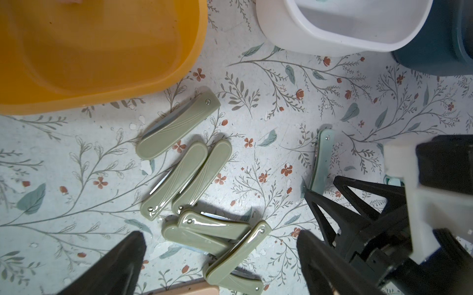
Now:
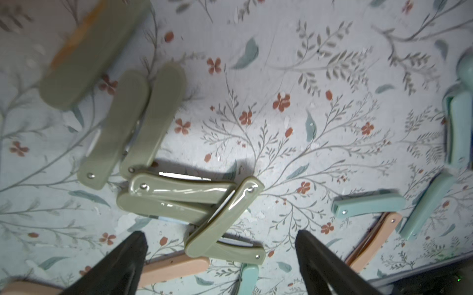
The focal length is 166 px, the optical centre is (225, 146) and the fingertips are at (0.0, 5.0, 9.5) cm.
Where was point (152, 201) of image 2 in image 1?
[190, 233]
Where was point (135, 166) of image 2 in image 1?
[184, 205]
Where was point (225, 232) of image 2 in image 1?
[238, 264]
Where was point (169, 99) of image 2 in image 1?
[218, 161]
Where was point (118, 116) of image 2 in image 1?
[182, 169]
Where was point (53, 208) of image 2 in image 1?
[107, 232]
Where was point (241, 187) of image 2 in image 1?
[256, 229]
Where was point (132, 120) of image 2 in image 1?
[192, 173]
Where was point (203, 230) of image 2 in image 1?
[223, 261]
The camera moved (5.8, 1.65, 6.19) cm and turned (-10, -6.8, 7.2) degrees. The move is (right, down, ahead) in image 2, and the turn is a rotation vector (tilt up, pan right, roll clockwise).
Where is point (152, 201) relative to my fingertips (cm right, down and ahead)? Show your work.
Same point in image 1: (190, 233)
Lens distortion: small
Corrected for the turn = (190, 233) rotated by (10, 6.8, -7.2) degrees = (220, 200)
Parallax in x = 220 - 152 = 68 px
Pixels from centre = 220 - 225 = -5 px
Depth = (focal length × move right - pixels from centre × move ahead) / parallax = (166 × 5.8 - (-5) × 6.19) / 68 = (962.8 - (-30.95)) / 68 = 993.75 / 68 = 14.6 cm
Right of the camera ≈ -6.4 cm
Down from the camera ≈ 4.5 cm
From the fingertips = (right, down, depth) - fingertips = (-6.4, 4.5, 14.6) - (0.0, 5.0, 9.5) = (-6.4, -0.5, 5.1) cm
Between the fingers? no
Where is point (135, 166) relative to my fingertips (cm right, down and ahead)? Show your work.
Same point in image 1: (184, 205)
Lens distortion: small
Corrected for the turn = (184, 205) rotated by (10, 6.8, -7.2) degrees = (211, 176)
Parallax in x = 211 - 135 = 76 px
Pixels from centre = 211 - 225 = -14 px
Depth = (focal length × move right - pixels from centre × move ahead) / parallax = (166 × 5.8 - (-14) × 6.19) / 76 = (962.8 - (-86.66)) / 76 = 1049.46 / 76 = 13.8 cm
Right of the camera ≈ -7.5 cm
Down from the camera ≈ 1.5 cm
From the fingertips = (right, down, depth) - fingertips = (-7.5, 1.5, 13.8) - (0.0, 5.0, 9.5) = (-7.5, -3.5, 4.3) cm
Between the fingers? no
